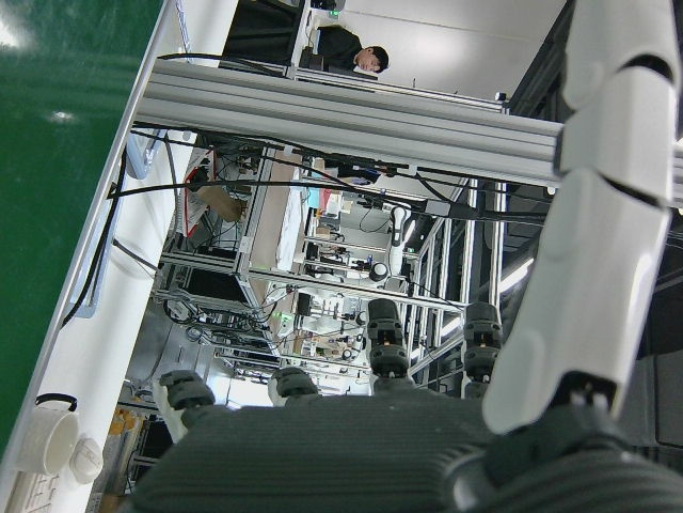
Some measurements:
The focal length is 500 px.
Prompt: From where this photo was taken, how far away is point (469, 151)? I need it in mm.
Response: 508 mm

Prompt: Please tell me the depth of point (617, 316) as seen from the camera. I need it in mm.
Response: 90 mm

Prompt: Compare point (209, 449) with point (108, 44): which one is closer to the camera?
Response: Point (209, 449)

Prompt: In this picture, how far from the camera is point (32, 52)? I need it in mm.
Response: 228 mm

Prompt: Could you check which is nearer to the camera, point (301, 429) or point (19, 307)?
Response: Point (301, 429)

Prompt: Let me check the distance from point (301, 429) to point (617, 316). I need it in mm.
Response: 64 mm

